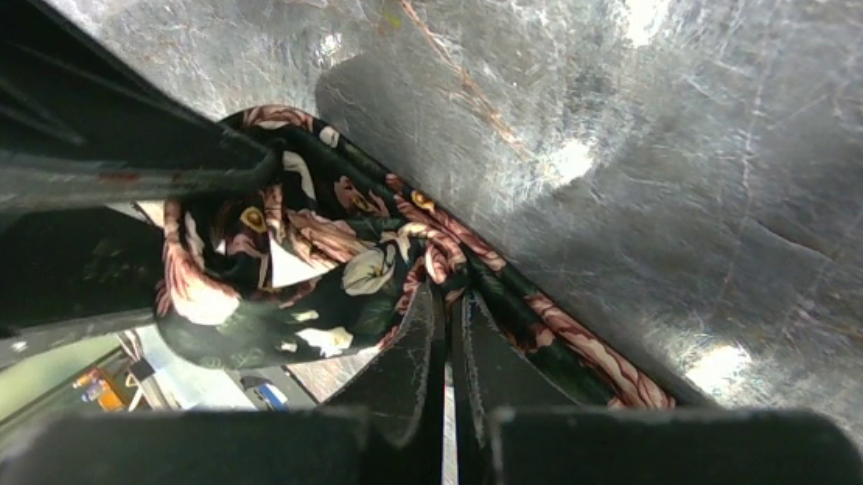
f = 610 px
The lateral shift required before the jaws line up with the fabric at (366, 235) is 2.1 centimeters left.
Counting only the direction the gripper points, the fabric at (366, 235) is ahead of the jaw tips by 0.9 centimeters.
